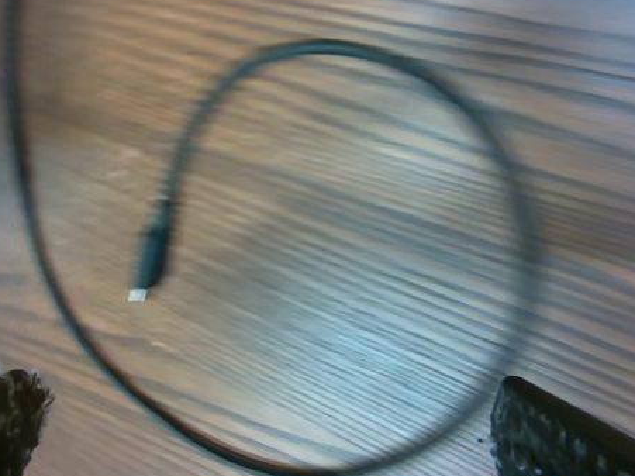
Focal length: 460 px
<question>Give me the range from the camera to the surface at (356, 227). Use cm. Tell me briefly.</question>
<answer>The range from the camera to the surface at (356, 227) is 14.3 centimetres.</answer>
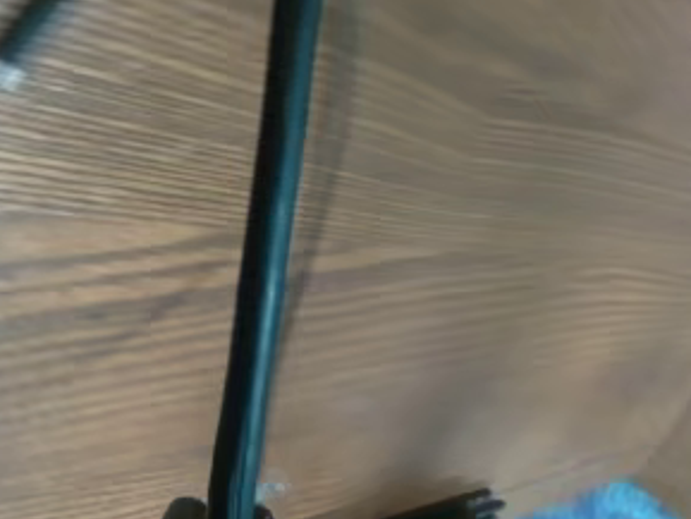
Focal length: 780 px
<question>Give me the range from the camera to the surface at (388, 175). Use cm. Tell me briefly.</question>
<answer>The range from the camera to the surface at (388, 175) is 34.9 centimetres.</answer>
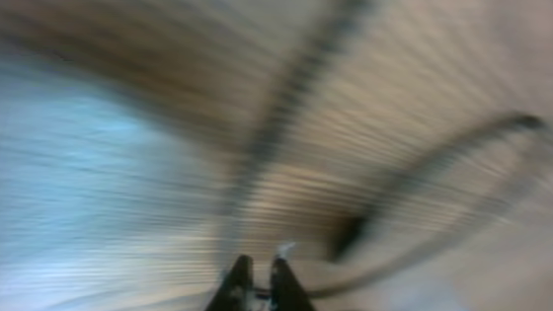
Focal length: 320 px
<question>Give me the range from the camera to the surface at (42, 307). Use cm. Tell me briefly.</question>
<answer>The range from the camera to the surface at (42, 307) is 11.7 centimetres.</answer>
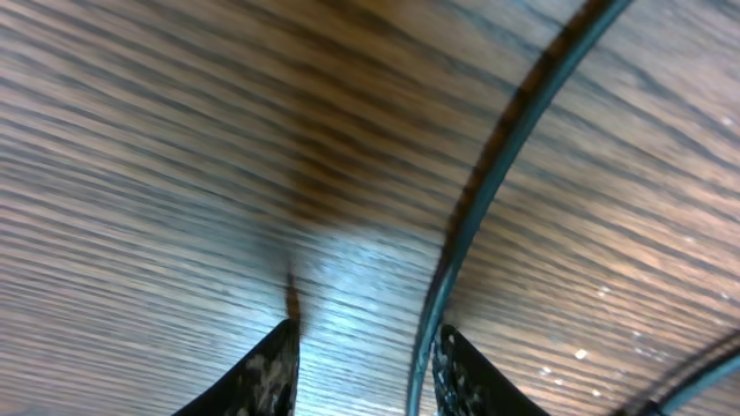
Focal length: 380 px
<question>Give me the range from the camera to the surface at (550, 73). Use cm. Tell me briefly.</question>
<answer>The range from the camera to the surface at (550, 73) is 6.5 centimetres.</answer>
